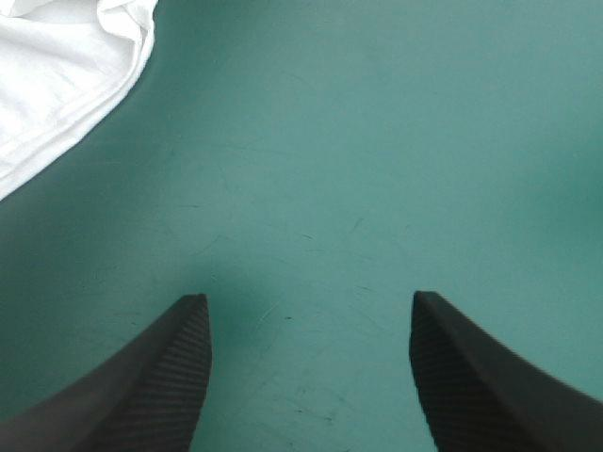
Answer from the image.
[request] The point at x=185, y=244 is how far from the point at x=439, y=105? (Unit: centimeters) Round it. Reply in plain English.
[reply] The segment joining the point at x=439, y=105 and the point at x=185, y=244 has a length of 21 cm.
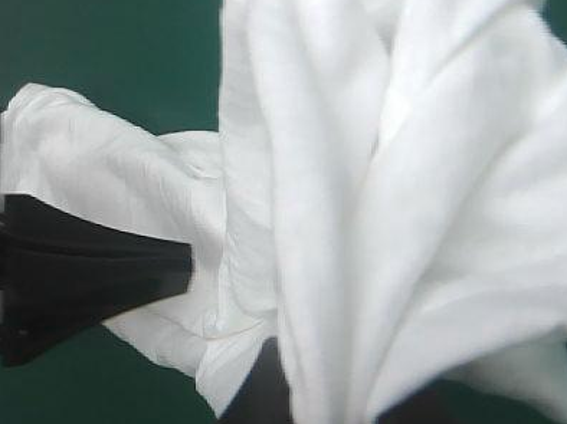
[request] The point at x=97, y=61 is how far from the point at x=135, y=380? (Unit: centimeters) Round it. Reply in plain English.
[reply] The segment joining the point at x=135, y=380 and the point at x=97, y=61 has a length of 19 cm.
